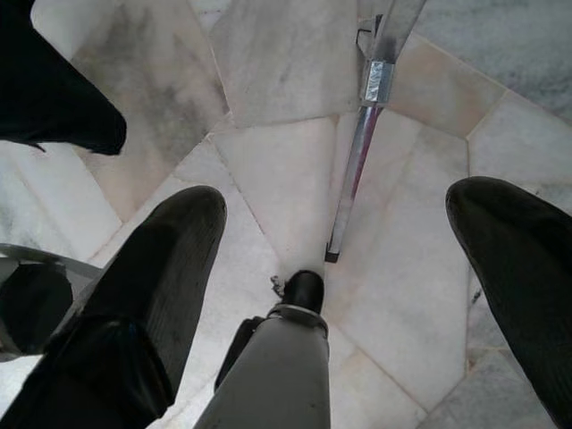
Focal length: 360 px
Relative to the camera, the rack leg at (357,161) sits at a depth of 47cm.
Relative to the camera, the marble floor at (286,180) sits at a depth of 64cm.
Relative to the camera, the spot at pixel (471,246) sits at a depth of 9cm.
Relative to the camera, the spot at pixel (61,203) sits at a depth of 67cm.
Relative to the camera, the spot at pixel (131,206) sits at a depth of 66cm.
